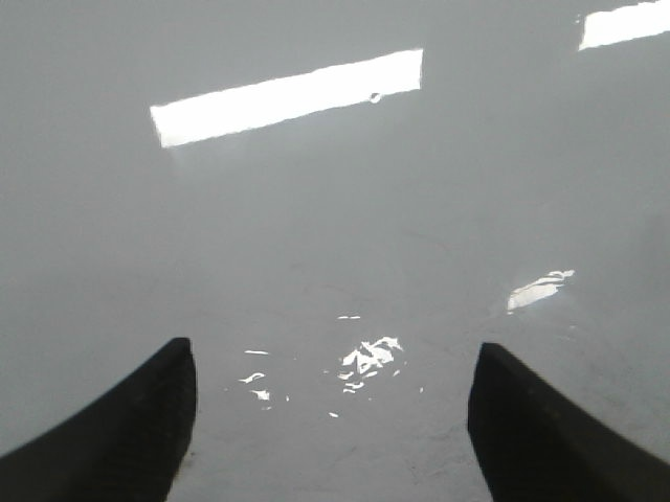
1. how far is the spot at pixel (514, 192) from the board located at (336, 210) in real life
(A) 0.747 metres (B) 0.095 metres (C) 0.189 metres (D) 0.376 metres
B
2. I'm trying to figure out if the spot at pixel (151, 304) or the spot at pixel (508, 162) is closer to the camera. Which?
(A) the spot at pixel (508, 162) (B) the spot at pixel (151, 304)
B
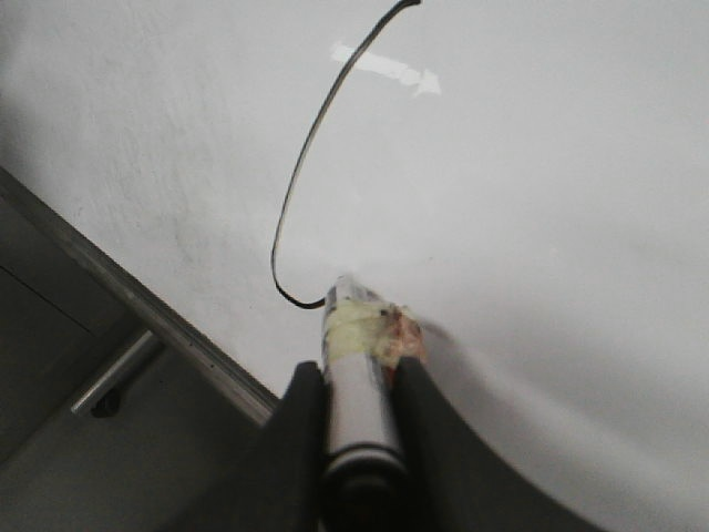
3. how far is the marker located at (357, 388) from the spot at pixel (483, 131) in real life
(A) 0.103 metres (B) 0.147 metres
A
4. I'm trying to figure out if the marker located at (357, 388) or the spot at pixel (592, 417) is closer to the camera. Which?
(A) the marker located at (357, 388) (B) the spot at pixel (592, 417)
A
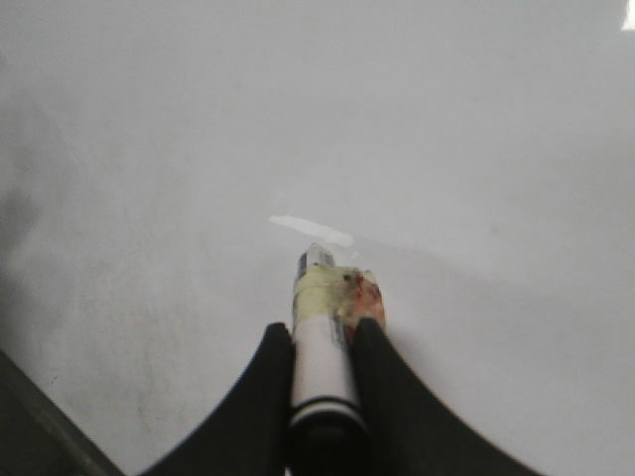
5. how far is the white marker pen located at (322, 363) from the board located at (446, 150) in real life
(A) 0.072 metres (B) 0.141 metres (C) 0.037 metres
B
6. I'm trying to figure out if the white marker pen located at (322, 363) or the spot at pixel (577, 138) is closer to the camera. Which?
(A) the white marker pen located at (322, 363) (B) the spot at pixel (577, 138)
A
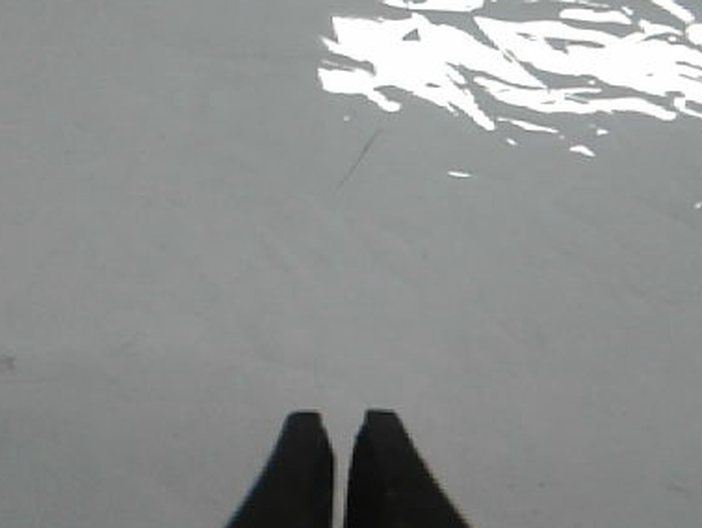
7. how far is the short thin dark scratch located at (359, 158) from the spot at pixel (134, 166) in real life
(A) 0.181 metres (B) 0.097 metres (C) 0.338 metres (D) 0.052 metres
D
